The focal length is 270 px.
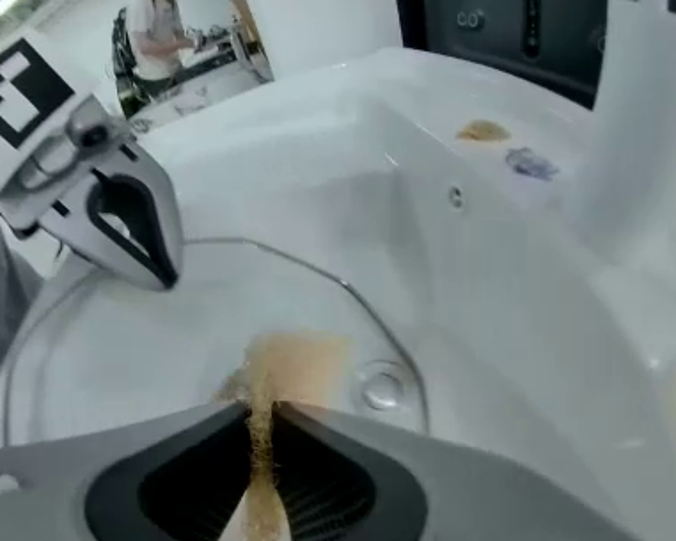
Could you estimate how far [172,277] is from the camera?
6.58 inches

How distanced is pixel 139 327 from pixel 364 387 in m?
0.245

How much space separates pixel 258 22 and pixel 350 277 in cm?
43.4

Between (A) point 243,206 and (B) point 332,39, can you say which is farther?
(B) point 332,39

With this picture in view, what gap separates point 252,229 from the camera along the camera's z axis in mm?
295

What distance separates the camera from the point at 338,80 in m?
0.377

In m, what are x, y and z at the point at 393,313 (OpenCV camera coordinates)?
(0.059, 0.045, 0.290)

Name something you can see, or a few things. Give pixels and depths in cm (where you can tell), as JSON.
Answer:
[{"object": "person", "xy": [171, 9]}, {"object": "white faucet", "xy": [636, 2]}, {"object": "steam vent", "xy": [378, 392], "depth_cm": 24.8}]

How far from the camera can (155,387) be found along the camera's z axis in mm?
212

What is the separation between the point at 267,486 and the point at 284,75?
0.540 metres

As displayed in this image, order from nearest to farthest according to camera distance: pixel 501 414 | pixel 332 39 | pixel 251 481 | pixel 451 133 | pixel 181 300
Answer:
1. pixel 251 481
2. pixel 501 414
3. pixel 451 133
4. pixel 181 300
5. pixel 332 39

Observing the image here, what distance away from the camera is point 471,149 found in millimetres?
201

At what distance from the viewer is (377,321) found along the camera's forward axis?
0.288 metres

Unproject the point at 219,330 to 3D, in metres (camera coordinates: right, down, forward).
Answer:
(-0.127, 0.067, 0.267)

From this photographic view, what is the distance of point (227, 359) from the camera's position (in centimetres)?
25.4

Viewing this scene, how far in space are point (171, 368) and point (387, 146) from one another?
34.4 cm

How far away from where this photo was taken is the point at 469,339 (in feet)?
0.705

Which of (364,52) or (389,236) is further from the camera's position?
(364,52)
